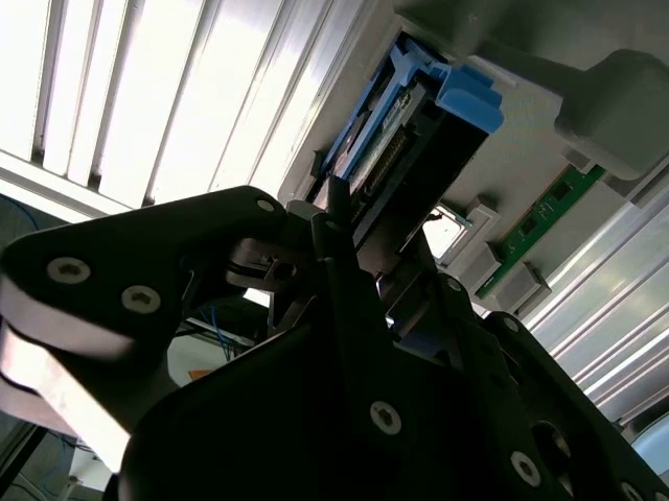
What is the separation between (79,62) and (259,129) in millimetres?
114

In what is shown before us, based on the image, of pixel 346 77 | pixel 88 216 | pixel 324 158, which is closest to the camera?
pixel 346 77

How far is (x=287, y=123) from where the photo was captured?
263mm

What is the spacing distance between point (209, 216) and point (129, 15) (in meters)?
0.20

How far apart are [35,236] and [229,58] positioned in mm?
204

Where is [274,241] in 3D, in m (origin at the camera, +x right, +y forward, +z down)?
(-0.015, 0.109, -0.002)

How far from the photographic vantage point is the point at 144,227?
8.6cm

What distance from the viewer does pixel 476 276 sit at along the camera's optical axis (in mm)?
288

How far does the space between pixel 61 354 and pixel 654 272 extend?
0.38m

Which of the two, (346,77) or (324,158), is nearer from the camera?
(346,77)

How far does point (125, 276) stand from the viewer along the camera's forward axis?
0.07 m

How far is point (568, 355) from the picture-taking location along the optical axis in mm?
358

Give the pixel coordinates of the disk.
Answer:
[389,157]

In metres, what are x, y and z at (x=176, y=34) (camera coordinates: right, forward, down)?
(-0.091, 0.238, -0.124)

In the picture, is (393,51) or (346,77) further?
(346,77)

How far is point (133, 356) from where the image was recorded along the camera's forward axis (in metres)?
0.07

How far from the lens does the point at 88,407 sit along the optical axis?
0.214 ft

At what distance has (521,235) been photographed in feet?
0.90
